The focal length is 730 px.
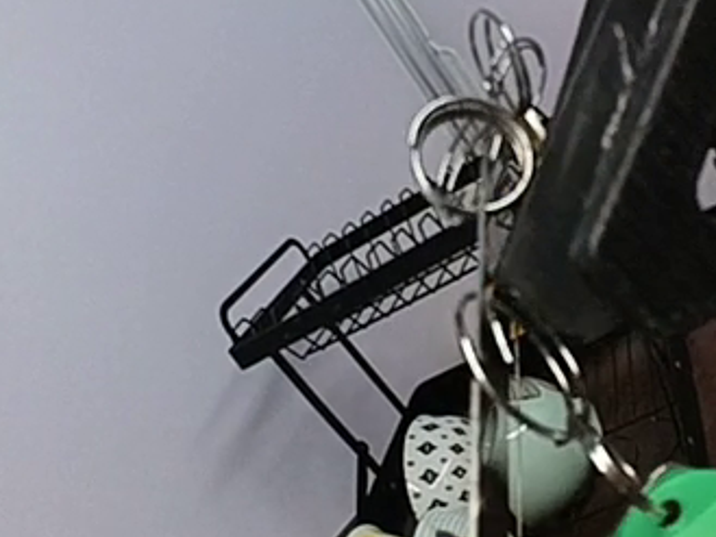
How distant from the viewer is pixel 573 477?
0.48 metres

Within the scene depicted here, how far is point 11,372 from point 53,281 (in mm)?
95

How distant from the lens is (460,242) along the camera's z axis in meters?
0.45

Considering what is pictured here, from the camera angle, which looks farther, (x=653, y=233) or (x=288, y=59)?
(x=288, y=59)

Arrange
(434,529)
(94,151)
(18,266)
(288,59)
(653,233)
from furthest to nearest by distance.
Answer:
(288,59), (94,151), (18,266), (434,529), (653,233)

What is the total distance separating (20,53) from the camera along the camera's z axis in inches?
26.60

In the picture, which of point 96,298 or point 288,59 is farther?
point 288,59

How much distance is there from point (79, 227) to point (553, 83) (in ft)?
1.78

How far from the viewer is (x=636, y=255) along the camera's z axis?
0.07 metres

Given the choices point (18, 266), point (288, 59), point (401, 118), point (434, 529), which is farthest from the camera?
point (401, 118)

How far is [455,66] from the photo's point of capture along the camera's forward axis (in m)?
0.89

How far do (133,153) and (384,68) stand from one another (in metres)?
0.34

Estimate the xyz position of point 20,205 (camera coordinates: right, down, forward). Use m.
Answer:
(-0.326, -0.054, 0.657)

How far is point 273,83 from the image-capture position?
32.03 inches

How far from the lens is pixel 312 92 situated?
0.84 metres

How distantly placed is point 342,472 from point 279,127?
384mm

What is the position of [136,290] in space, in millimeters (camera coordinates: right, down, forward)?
(-218, 23, 699)

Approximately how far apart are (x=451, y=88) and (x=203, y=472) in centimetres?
55.2

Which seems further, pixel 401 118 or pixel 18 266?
pixel 401 118

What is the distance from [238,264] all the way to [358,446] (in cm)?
24.0

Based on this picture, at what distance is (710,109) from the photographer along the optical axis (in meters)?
0.07

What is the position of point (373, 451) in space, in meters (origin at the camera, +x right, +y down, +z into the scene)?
(0.014, 0.202, 0.798)

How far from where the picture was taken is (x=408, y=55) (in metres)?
0.91
